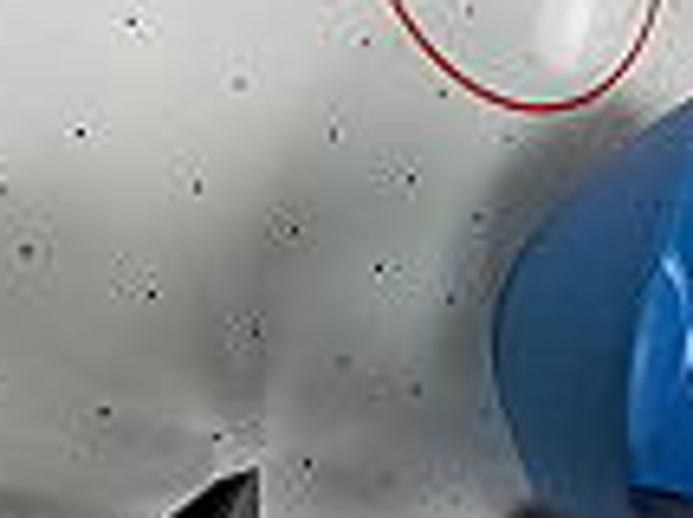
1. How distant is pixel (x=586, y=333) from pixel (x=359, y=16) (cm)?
Roughly 9cm in a straight line.
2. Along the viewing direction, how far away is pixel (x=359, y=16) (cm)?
Estimated at 14cm.
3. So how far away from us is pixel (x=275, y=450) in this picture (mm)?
143mm or so.
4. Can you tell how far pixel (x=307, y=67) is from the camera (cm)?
Roughly 14cm.
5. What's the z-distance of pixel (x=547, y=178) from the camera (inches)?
It's 7in away.
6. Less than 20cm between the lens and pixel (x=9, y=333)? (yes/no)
yes
